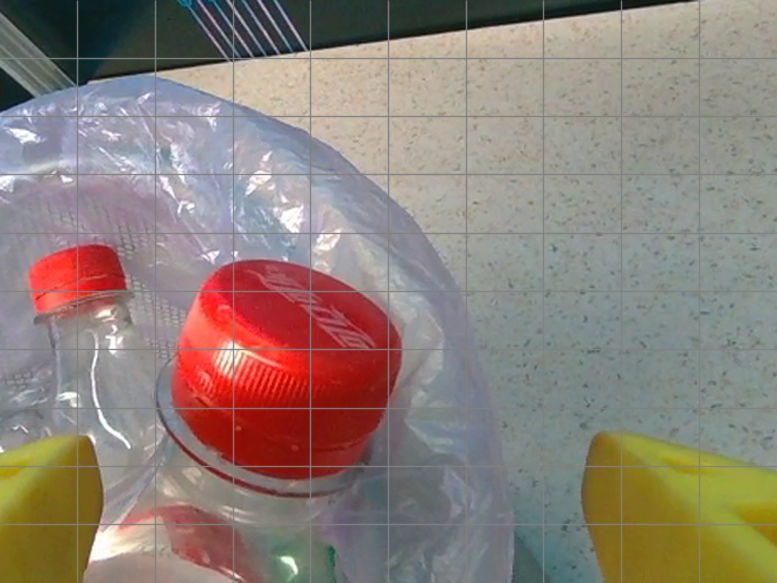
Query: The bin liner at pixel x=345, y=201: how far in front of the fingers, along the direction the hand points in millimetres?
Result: 39 millimeters
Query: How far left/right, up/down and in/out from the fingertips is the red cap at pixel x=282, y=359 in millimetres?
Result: 8 millimeters left / 19 millimeters up / 1 millimeter forward
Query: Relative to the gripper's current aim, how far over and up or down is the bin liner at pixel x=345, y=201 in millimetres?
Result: 1 millimeter right / 24 millimeters up
